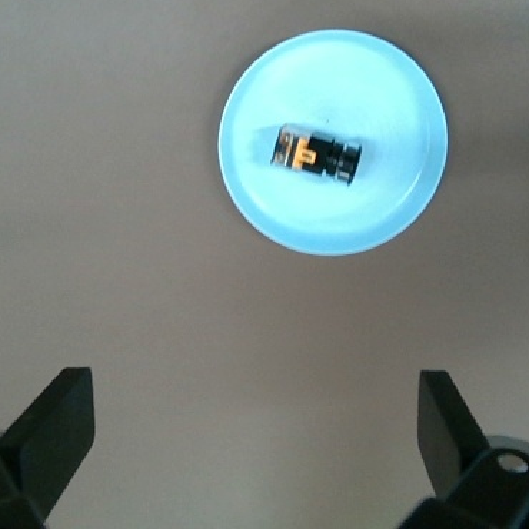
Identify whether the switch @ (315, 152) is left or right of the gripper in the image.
right
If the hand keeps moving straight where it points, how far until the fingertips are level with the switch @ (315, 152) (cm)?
27.1 centimeters
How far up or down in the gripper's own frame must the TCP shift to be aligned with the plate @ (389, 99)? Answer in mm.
up: 112 millimeters
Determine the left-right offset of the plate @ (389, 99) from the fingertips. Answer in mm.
right: 90 millimeters
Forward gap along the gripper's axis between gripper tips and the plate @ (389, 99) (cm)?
29.7 centimeters
